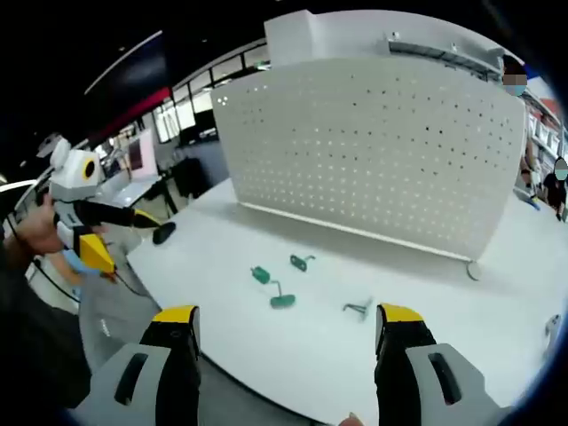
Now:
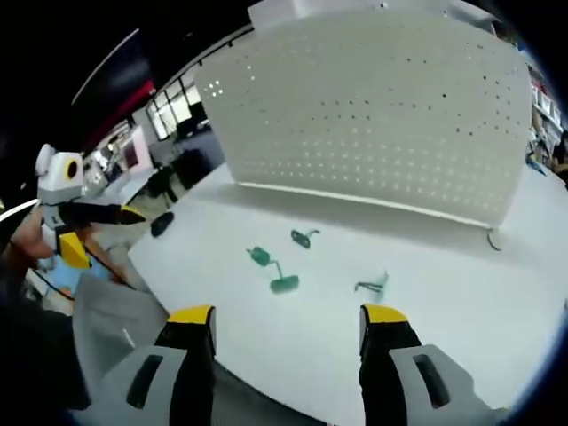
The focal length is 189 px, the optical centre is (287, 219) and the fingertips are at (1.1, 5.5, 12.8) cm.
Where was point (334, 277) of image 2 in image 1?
[327, 298]
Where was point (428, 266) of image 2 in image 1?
[409, 293]
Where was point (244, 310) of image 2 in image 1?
[245, 322]
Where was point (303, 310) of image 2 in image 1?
[300, 326]
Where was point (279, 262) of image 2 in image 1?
[280, 282]
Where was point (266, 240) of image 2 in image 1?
[267, 261]
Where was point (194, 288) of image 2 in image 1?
[196, 298]
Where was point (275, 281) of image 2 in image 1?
[274, 299]
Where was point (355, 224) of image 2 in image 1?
[348, 253]
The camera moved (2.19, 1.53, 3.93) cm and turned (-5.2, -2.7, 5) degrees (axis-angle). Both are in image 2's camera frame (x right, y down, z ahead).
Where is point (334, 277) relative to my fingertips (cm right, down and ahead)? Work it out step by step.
In image 1: (327, 298)
Lens distortion: small
Without the rotation = (327, 298) rotated by (5.2, 2.7, -5) degrees = (341, 275)
Disparity in x = 341 - 334 = 7 px, too small to triangulate
Depth by eye: about 26.6 cm
Right of the camera: about 6.9 cm
Down from the camera: about 8.6 cm
Offset = (right, down, depth) - fingertips = (6.9, 8.6, 26.6) - (1.1, 5.5, 12.8) = (5.8, 3.1, 13.8) cm
Is that point where the fingertips would close? no
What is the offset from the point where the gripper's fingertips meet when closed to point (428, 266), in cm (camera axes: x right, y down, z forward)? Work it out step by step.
In image 1: (409, 293)
Lens distortion: too large to triangulate
Depth by eye: about 22.7 cm
Right of the camera: about 21.9 cm
Down from the camera: about 7.3 cm
Offset = (right, down, depth) - fingertips = (21.9, 7.3, 22.7) - (1.1, 5.5, 12.8) = (20.8, 1.8, 9.9) cm
Is that point where the fingertips would close? no
